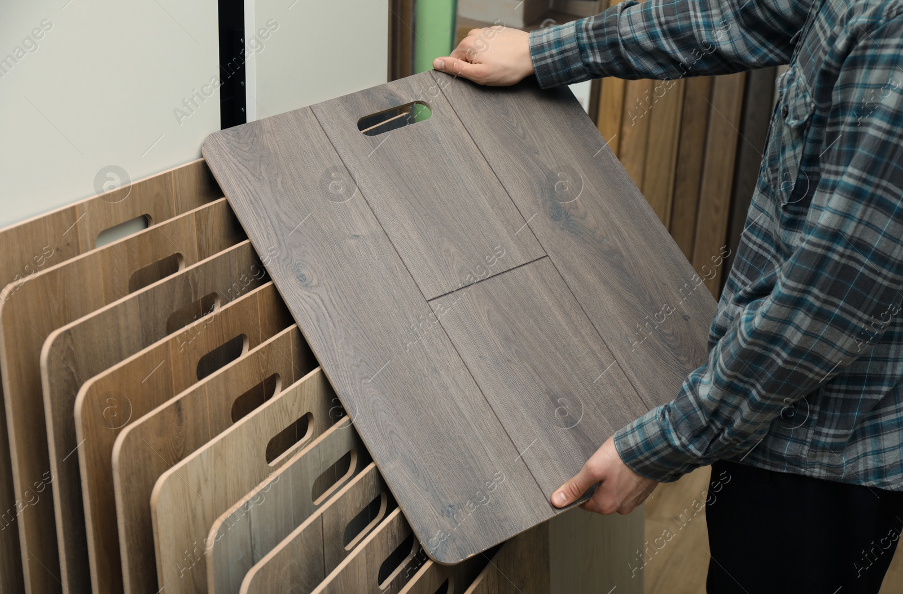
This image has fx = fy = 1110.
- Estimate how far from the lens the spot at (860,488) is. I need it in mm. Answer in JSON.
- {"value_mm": 1360}
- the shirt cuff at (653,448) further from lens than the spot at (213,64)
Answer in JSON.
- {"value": false}
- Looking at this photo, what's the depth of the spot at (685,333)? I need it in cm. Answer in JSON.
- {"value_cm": 167.1}
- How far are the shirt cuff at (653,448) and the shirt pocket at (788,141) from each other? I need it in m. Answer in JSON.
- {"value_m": 0.411}
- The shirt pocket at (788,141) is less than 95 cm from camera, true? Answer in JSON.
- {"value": false}
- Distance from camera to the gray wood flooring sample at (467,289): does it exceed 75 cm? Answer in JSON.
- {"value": true}
